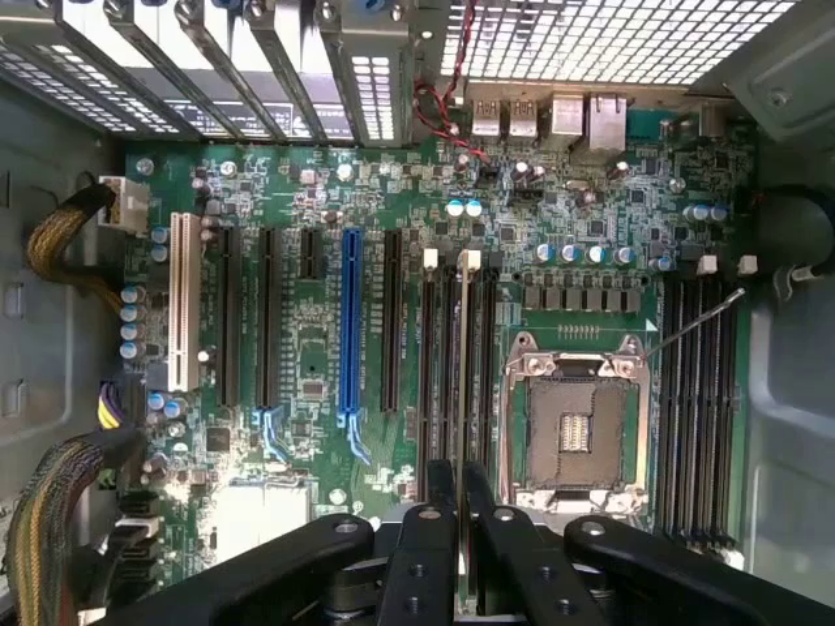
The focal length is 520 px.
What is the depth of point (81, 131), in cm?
23.3
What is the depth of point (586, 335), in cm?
26.4
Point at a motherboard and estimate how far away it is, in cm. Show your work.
Position in the image: (346, 316)
Opposite edges: (124, 365), (747, 323)
Span in the image = √((747 − 124)² + (365 − 323)²) = 624 px
True span ≈ 32.1 cm
Depth = focal length × true span ÷ span in the image = 520 × 32.1 ÷ 624 = 26.8 cm
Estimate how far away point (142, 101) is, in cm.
20.7
